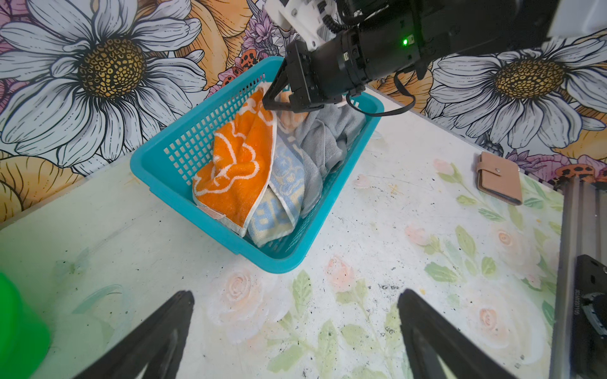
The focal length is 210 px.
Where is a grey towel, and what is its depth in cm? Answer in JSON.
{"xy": [321, 137], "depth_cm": 37.9}
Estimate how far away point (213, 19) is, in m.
0.425
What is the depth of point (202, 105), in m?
0.353
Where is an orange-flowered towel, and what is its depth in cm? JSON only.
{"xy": [236, 171], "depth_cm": 33.6}
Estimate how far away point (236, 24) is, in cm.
46.7
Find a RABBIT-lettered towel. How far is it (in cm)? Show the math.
Location: (282, 183)
Edges: (266, 242), (295, 151)
Apparent size = sqrt((295 - 266)^2 + (242 - 151)^2) = 96 px
Real size ≈ 14.4 cm
Depth = focal length * real size / apparent size = 210 * 14.4 / 96 = 31.5 cm
